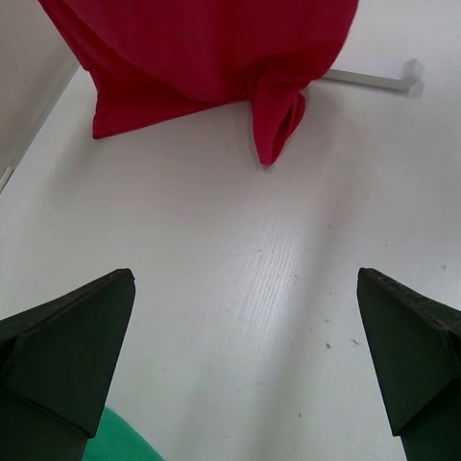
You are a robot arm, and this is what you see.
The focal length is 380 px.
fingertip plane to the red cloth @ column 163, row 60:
35.4cm
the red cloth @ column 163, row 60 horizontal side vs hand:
left
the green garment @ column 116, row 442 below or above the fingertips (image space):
below
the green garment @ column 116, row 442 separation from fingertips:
31.9cm
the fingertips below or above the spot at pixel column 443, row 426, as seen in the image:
above
